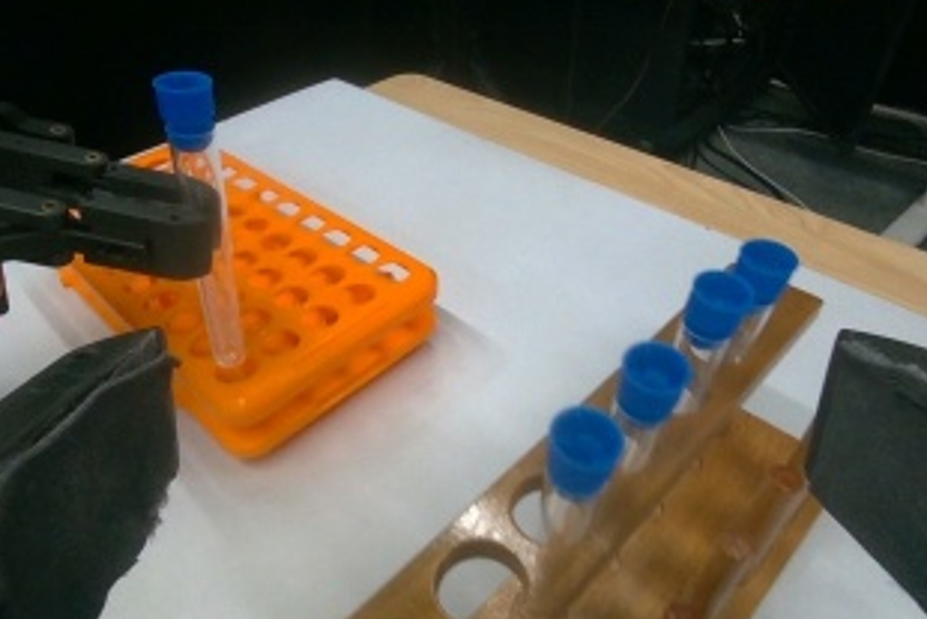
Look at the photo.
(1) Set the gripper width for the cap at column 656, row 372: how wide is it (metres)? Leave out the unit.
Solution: 0.014
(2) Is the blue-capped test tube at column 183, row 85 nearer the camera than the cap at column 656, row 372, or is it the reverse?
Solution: cap
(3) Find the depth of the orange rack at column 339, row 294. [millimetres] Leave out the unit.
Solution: 310
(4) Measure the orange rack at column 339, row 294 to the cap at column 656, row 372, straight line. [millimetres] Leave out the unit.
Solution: 179
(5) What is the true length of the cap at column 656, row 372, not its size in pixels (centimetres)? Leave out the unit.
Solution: 2.0
